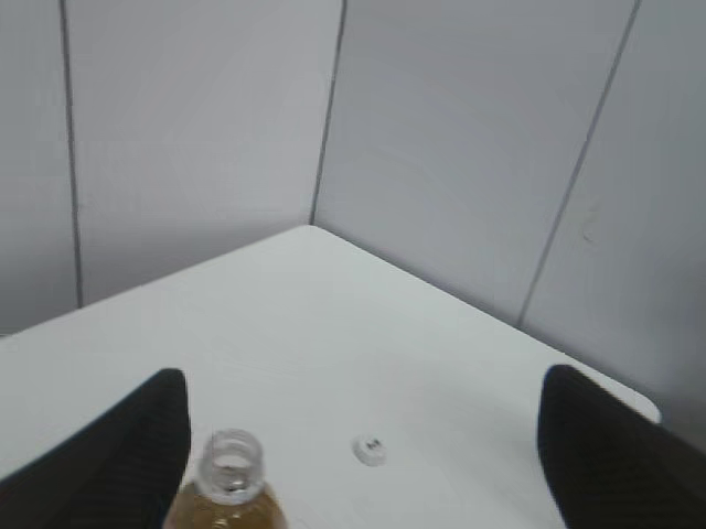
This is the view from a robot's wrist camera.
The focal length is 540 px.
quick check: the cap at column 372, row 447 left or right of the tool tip right
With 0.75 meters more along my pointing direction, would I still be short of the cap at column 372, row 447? nope
